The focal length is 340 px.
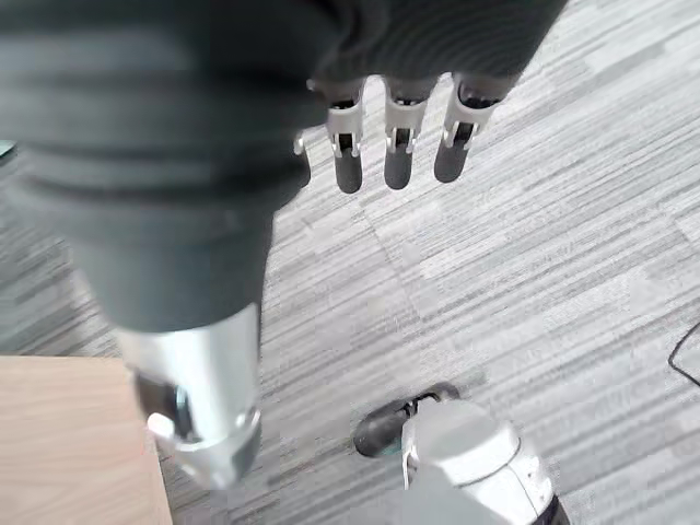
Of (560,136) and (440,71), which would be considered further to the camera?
(560,136)

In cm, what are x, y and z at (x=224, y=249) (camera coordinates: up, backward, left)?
(0.5, -6.2, 2.0)

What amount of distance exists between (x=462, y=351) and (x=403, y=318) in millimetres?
103

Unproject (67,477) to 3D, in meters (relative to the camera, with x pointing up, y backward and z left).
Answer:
(-0.265, -0.458, 0.355)

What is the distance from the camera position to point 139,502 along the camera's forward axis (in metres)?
0.53

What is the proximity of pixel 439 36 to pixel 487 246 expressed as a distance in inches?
21.39

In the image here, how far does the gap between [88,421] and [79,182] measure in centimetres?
61.8

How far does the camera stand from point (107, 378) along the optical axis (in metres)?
0.59

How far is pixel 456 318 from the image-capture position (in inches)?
21.68

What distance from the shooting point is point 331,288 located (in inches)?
23.65

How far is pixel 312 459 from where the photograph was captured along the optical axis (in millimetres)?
556

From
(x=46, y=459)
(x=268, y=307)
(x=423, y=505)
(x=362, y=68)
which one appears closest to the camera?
(x=362, y=68)

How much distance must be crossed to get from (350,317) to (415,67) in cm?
51.9

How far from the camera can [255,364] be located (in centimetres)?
8.4

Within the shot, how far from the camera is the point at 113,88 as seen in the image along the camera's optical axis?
0.04 metres

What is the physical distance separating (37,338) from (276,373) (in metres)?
0.53

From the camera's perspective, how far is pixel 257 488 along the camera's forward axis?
56.7cm

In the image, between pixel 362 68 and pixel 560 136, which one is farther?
pixel 560 136

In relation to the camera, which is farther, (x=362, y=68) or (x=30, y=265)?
(x=30, y=265)

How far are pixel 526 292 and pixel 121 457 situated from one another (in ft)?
2.25

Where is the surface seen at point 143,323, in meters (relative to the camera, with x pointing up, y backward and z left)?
(-0.008, -0.067, 0.036)

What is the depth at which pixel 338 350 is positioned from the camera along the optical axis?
1.897ft

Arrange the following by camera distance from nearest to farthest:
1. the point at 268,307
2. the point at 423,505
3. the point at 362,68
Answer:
the point at 362,68, the point at 423,505, the point at 268,307
